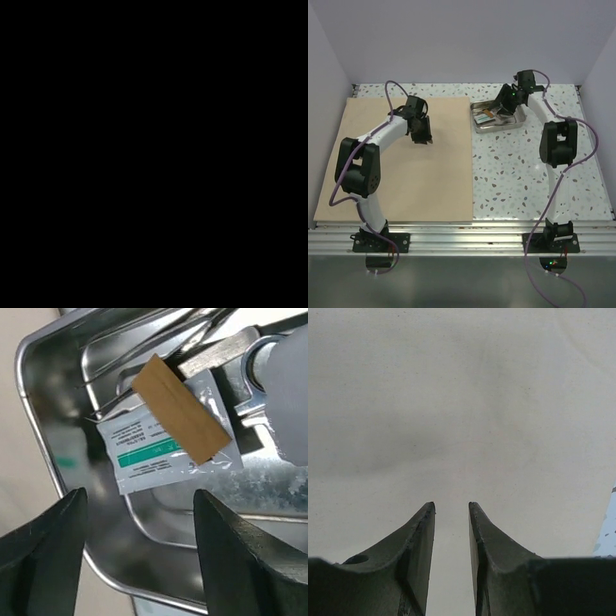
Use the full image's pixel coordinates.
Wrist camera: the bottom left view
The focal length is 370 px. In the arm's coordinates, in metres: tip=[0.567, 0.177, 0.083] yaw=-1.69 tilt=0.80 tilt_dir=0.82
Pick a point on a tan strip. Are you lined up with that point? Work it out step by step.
Tan strip: pixel (180, 409)
Going straight down, the gripper lands at: (206, 455)
Error right in the picture ~ -0.017 m
Error up in the picture ~ 0.020 m
Picture right, in the arm's axes = (cos(yaw), sin(yaw)) = (cos(-1.69), sin(-1.69)) = (-0.119, -0.993)
Picture up, in the arm's axes = (-sin(yaw), cos(yaw)) = (0.993, -0.119)
Move = error right * picture right + error up * picture up = -0.017 * (-0.119, -0.993) + 0.020 * (0.993, -0.119) = (0.022, 0.015) m
New position = tip + move = (0.567, 0.177) + (0.022, 0.015) = (0.589, 0.192) m
Length of the move = sqrt(0.022**2 + 0.015**2) = 0.027 m
Lined up (within 0.02 m)? 0.027 >= 0.02, so no
